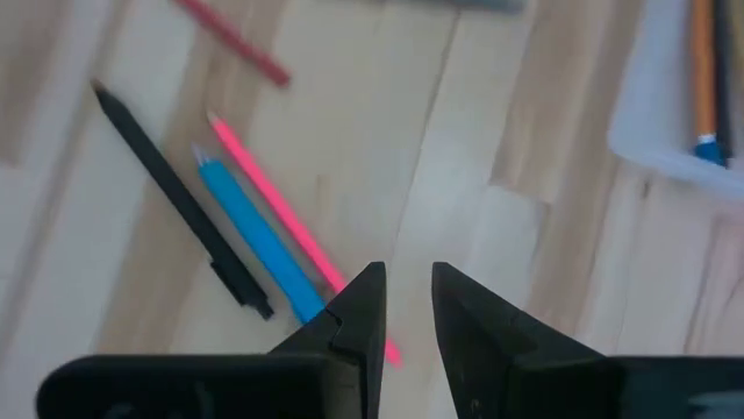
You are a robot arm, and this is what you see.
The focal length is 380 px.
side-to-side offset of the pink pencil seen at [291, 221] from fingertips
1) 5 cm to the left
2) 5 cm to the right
1) 5 cm to the left
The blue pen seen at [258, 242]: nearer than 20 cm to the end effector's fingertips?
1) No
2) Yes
2) Yes
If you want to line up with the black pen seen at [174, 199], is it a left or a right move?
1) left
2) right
1) left
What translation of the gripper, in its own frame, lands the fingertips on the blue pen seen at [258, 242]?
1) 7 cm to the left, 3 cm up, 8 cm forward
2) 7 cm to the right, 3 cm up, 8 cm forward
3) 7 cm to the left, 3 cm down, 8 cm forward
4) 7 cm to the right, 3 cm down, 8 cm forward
3) 7 cm to the left, 3 cm down, 8 cm forward
